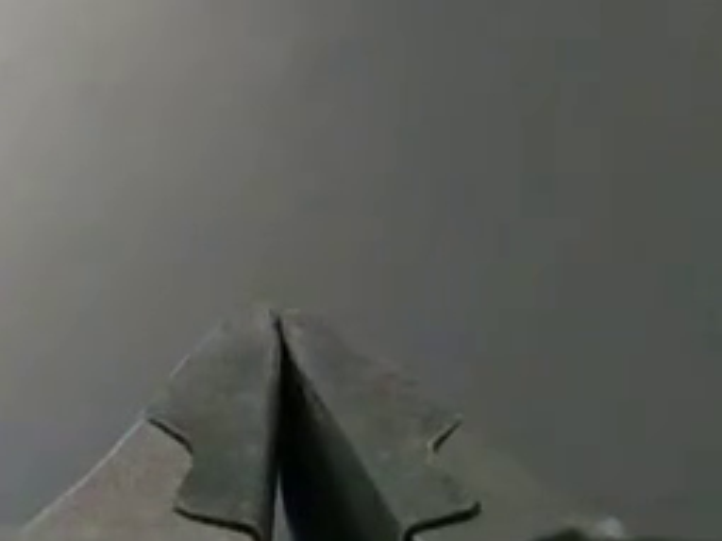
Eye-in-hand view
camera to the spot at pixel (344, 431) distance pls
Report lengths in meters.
0.076 m
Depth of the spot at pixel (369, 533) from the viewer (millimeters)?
72 mm
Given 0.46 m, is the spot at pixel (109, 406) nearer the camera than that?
yes
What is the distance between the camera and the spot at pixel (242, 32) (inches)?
12.5 in
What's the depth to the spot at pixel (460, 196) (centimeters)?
27.5 cm
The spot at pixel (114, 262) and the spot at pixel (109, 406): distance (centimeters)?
4.7 cm
